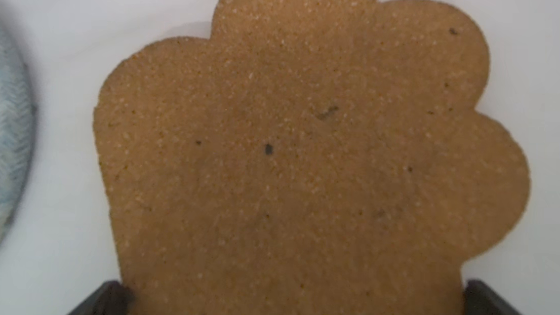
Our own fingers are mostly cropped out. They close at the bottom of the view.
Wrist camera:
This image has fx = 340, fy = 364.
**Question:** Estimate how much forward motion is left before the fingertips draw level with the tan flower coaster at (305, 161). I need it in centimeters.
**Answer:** 1.8

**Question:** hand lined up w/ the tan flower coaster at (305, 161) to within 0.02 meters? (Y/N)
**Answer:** N.

